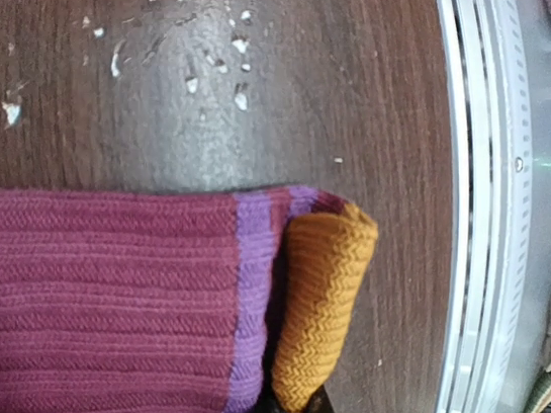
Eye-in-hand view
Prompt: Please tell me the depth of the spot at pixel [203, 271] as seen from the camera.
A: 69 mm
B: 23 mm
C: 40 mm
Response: A: 69 mm

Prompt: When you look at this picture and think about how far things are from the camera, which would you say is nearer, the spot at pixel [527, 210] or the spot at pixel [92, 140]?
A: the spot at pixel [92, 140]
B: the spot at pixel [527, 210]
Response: A: the spot at pixel [92, 140]

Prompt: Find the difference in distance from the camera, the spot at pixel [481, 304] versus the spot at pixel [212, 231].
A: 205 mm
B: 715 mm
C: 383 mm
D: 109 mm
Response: D: 109 mm

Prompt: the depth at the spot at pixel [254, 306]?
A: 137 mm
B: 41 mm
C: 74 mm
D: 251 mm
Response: C: 74 mm

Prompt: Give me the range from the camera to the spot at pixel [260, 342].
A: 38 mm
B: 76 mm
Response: B: 76 mm

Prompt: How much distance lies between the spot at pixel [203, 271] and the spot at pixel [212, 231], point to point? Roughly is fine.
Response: 9 mm

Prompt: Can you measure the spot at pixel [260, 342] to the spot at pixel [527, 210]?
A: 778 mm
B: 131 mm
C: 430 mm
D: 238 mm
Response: D: 238 mm

